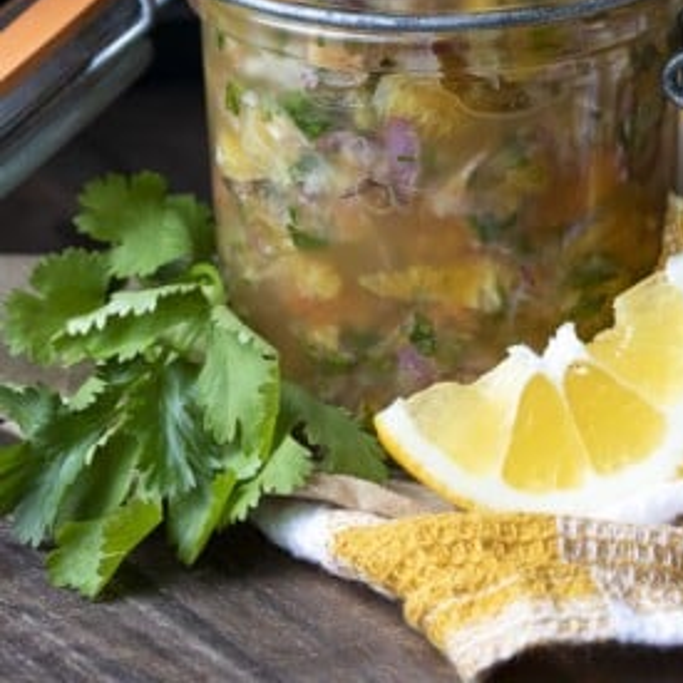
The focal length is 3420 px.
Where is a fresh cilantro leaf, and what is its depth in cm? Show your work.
Location: (60, 463)
Edges: (21, 537), (103, 391)
Size in pixels = sqrt((103 - 21)^2 + (537 - 391)^2) = 167 px
Actual size: about 3.2 cm
Depth = focal length * actual size / size in pixels = 3420 * 3.2 / 167 = 65.5 cm
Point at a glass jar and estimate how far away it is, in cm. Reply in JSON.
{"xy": [438, 145], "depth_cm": 64.6}
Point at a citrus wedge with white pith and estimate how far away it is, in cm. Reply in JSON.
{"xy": [579, 408], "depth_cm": 63.3}
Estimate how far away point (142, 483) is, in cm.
63.8
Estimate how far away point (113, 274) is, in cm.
70.1
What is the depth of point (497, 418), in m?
0.635
